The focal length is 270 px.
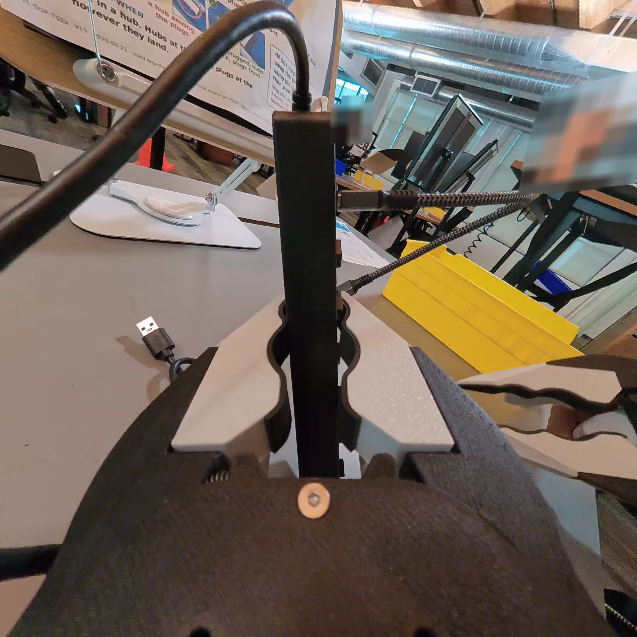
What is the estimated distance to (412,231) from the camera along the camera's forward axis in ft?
12.732

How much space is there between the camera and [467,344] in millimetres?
398

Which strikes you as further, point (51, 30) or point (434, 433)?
point (51, 30)

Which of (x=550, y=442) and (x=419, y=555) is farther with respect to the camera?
(x=550, y=442)

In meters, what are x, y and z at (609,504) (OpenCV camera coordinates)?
(1.611, 1.030, 1.477)

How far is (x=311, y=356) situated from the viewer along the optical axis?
4.27 inches

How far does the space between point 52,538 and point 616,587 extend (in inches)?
75.43

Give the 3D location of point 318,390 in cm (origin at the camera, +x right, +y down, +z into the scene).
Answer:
(0.0, 3.0, 11.2)

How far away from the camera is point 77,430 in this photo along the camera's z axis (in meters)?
0.140

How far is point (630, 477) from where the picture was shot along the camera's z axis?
0.521 ft

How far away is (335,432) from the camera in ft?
0.387

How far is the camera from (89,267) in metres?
0.233

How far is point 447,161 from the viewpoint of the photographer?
3.744 feet

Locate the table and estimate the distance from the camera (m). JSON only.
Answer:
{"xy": [103, 275], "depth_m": 0.233}

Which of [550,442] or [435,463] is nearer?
[435,463]

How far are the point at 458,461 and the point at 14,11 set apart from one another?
323 mm

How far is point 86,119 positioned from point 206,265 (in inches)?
163.49

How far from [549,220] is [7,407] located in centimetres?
186.0

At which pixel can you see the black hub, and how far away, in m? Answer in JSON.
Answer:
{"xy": [307, 241], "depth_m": 0.095}
